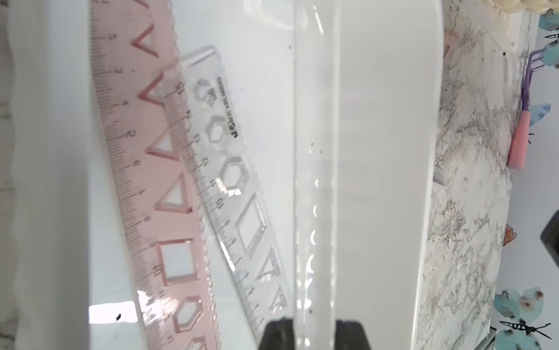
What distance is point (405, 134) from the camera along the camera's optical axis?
185mm

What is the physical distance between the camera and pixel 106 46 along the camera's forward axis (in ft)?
0.397

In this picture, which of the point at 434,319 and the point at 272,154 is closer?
the point at 272,154

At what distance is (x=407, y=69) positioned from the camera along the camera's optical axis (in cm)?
17.7

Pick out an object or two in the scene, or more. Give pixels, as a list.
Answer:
- clear ruler [316, 128]

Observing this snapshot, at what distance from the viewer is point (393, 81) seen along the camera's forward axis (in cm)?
18.3

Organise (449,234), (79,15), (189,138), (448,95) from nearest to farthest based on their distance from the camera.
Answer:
(79,15), (189,138), (448,95), (449,234)

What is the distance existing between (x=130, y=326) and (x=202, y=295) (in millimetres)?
31

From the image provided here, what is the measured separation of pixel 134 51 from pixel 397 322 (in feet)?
0.563

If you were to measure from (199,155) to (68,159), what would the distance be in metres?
0.094

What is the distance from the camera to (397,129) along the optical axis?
0.187 m

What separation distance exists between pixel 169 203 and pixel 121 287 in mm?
31

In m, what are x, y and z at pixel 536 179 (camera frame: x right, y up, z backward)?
(0.516, -0.007, -0.740)

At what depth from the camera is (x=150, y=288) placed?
0.153m

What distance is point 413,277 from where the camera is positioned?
0.195 meters

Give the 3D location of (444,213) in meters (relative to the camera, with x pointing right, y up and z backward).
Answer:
(0.179, -0.037, -0.410)

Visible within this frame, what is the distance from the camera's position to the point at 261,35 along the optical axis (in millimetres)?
168

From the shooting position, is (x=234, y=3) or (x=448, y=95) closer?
(x=234, y=3)
